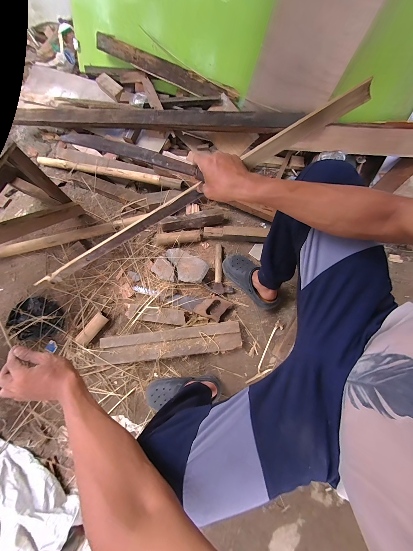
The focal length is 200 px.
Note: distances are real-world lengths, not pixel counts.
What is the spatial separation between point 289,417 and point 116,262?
83.6cm

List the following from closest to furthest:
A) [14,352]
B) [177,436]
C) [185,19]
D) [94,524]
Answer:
[94,524], [177,436], [14,352], [185,19]

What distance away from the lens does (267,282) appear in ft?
2.214

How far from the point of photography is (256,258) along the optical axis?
0.881 m

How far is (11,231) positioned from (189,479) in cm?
85.8

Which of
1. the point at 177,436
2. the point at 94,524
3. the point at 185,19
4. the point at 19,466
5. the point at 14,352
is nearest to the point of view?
the point at 94,524

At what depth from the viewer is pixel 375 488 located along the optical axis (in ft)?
0.610

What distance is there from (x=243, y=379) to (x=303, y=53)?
1.202 metres

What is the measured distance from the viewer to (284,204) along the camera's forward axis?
0.346 m

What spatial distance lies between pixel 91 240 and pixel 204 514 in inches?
37.61

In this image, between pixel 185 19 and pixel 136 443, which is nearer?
pixel 136 443

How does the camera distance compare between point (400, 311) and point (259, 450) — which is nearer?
point (259, 450)

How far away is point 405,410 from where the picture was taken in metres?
0.202

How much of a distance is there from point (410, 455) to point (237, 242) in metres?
0.782

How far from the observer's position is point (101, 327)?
2.632ft

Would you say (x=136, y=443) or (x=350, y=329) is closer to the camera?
(x=136, y=443)

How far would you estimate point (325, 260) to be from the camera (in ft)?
1.299

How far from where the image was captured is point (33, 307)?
791mm

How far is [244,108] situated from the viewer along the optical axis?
2.934 feet

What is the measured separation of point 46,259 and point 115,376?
604 millimetres

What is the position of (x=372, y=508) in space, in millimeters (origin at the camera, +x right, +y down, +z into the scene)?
(146, 206, 178)

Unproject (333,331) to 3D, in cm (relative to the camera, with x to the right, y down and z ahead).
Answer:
(25.2, 11.1, 40.1)

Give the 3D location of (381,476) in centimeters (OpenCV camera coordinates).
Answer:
(16.3, 18.8, 18.8)
